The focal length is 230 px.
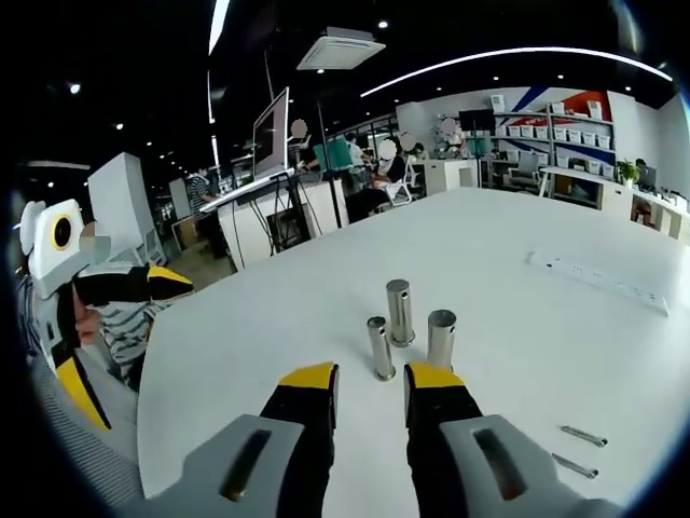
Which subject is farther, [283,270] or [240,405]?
[283,270]

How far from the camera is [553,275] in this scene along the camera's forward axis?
0.238 metres

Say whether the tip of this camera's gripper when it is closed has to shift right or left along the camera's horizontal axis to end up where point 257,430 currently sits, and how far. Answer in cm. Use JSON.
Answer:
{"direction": "left", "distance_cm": 3.6}

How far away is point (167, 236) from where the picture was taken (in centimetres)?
342.0

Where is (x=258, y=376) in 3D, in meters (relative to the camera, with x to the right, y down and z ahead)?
(-0.100, 0.111, 0.191)

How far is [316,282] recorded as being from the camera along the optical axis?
0.349 meters

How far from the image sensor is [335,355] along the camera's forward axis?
0.679ft

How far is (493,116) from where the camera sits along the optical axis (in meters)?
2.553

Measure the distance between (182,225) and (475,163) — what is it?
546.8 cm

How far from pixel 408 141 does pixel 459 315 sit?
18.922ft

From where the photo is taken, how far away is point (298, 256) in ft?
1.516

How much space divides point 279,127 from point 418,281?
532 millimetres

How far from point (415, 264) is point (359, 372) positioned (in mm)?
206

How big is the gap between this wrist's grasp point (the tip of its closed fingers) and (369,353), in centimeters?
8.1

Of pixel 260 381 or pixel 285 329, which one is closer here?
pixel 260 381

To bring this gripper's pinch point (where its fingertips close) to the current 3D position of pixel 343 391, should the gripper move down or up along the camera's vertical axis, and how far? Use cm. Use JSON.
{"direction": "down", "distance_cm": 4.4}

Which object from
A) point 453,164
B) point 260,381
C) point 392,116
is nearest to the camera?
point 260,381

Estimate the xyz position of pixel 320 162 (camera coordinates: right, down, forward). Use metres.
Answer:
(-0.310, -0.823, 1.701)

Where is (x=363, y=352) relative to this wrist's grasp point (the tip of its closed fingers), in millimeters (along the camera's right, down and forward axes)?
(1, 22, 81)

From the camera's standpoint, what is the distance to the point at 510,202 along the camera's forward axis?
0.608m

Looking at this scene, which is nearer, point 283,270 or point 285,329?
point 285,329

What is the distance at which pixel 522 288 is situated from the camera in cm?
23.5

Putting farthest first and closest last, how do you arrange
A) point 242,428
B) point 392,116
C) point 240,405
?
point 392,116, point 240,405, point 242,428

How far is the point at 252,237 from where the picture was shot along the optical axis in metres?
1.820

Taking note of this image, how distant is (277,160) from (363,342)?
53.3 cm

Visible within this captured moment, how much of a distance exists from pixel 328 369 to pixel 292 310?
8.08 inches

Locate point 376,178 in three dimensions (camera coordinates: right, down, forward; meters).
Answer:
(0.193, -0.931, 2.361)
